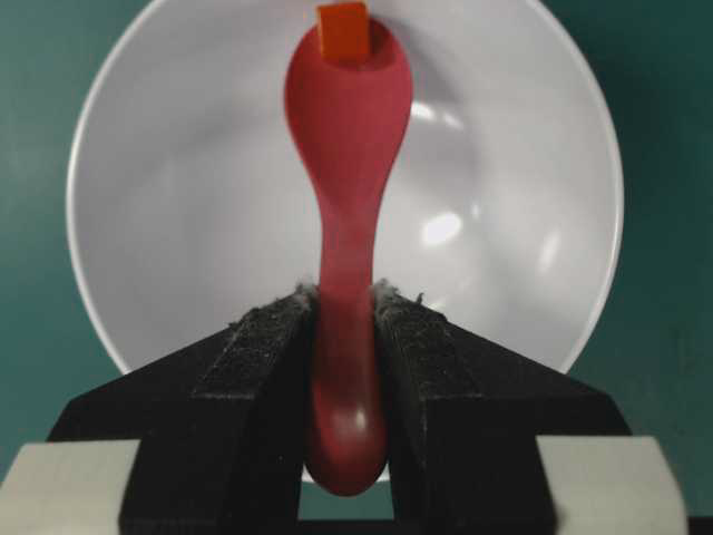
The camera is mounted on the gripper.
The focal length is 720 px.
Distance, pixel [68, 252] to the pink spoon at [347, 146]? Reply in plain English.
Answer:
approx 5.9 in
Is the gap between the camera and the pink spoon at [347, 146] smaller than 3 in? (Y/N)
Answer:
N.
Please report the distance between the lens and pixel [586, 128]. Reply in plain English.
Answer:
Its depth is about 7.7 in.
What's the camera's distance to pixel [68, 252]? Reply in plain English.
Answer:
Approximately 10.9 in.
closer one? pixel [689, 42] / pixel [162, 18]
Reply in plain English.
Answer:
Pixel [162, 18] sits closer.
